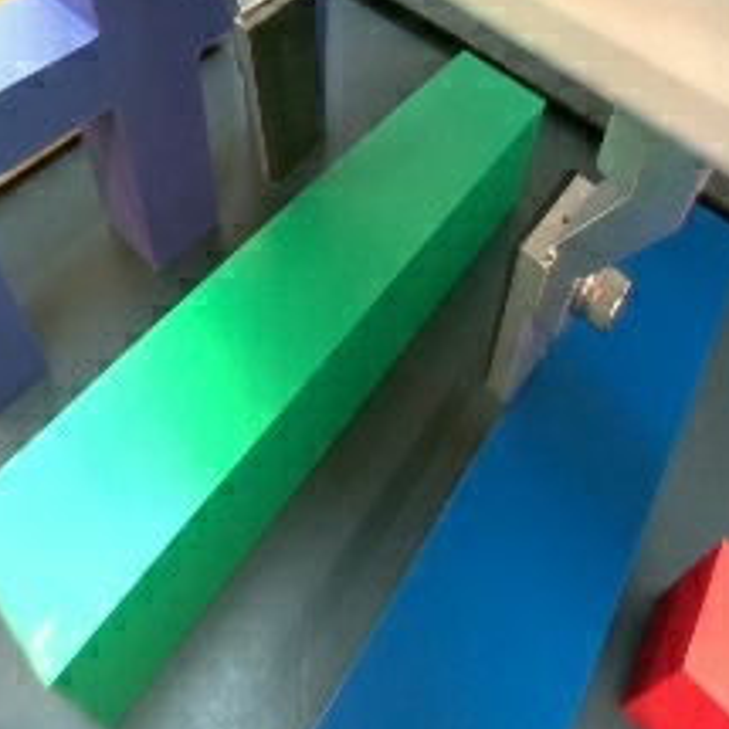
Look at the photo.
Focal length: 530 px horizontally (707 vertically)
which is deeper the spot at (527, 340) or the spot at (52, 323)
=> the spot at (52, 323)
Please verify whether the lens is less than 4.7 in from the spot at (228, 225).
=> no
Determine whether the spot at (669, 323) or the spot at (598, 510) is closer to the camera.
=> the spot at (598, 510)
